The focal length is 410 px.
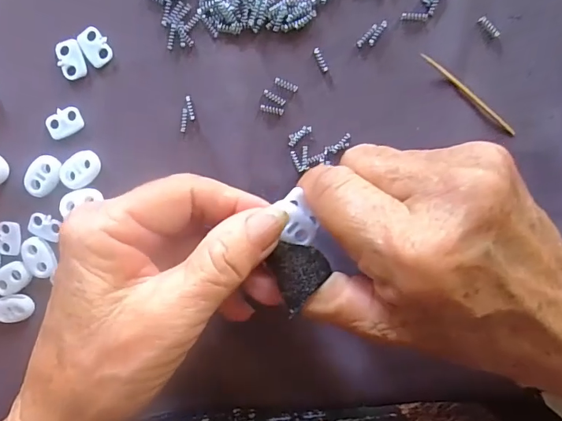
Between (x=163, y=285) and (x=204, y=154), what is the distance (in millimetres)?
85

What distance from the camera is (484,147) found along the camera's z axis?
5.57 inches

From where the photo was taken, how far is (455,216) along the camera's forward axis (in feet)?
0.40

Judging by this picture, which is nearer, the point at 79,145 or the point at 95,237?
the point at 95,237

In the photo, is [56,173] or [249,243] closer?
[249,243]

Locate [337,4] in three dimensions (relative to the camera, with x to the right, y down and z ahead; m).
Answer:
(0.026, -0.097, 0.198)

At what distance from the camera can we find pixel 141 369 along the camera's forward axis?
135mm

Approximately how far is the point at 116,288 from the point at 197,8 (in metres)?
0.14

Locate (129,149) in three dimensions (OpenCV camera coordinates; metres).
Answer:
(-0.078, -0.031, 0.205)

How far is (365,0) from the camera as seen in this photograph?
19.8 centimetres

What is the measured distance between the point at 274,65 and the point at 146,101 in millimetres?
66

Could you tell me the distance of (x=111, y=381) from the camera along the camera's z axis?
13.2 cm

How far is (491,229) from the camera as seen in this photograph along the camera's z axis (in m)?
0.12

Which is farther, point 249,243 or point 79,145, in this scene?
point 79,145

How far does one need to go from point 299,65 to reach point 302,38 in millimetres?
12

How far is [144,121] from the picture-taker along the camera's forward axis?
0.20 meters

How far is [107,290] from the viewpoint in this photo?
0.14 m

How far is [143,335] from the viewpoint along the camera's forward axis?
13.4cm

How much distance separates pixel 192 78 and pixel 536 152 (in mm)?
172

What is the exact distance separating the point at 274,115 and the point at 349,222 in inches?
3.46

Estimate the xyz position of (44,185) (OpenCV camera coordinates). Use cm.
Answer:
(-12.1, -1.3, 20.1)
